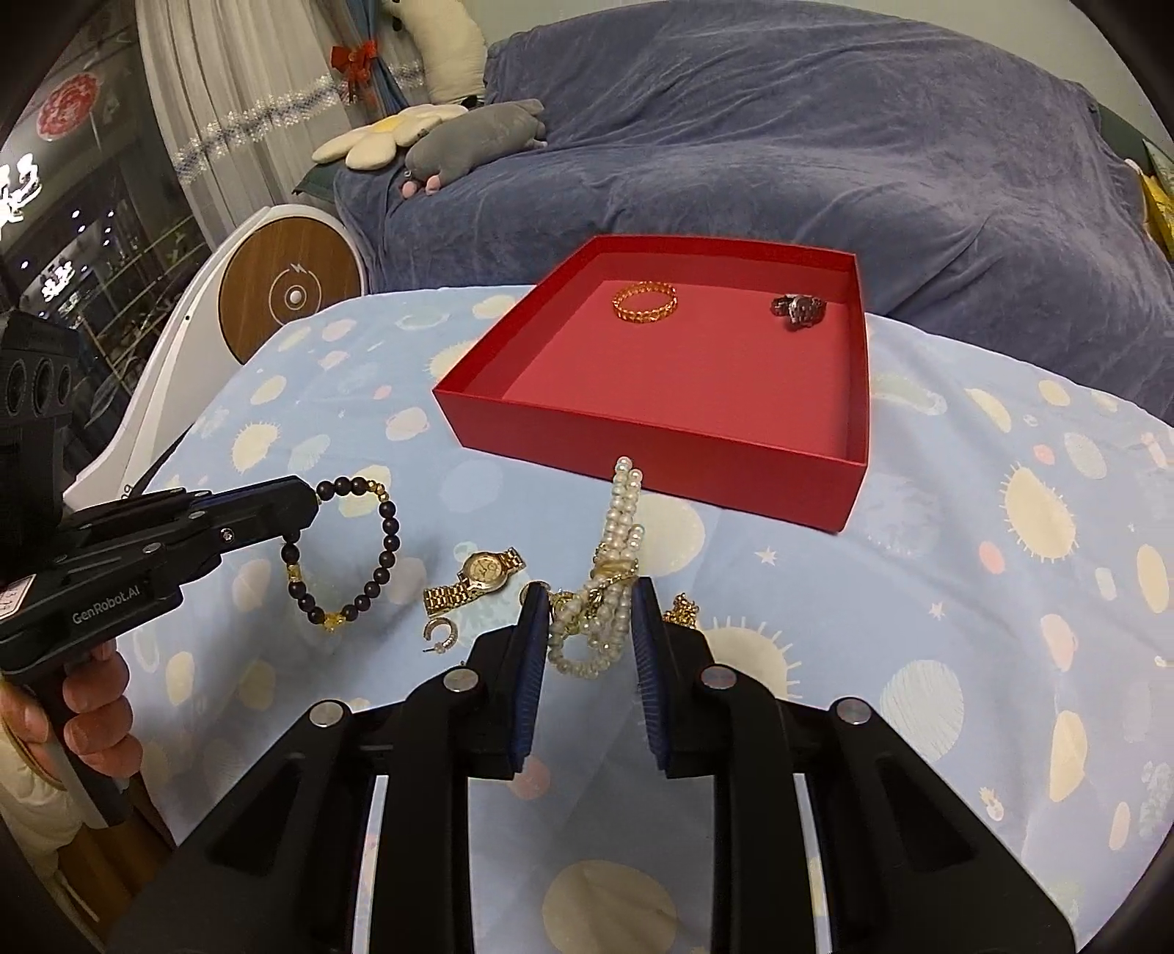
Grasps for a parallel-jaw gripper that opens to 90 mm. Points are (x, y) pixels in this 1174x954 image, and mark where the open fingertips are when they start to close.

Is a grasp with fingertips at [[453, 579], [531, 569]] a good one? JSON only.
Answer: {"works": false, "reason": "slips"}

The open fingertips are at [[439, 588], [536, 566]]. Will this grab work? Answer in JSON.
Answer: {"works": false, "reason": "slips"}

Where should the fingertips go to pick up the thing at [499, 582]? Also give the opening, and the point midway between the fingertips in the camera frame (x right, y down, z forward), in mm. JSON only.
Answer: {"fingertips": [[472, 541], [507, 615]], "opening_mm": 51, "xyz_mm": [-50, 50, 223]}

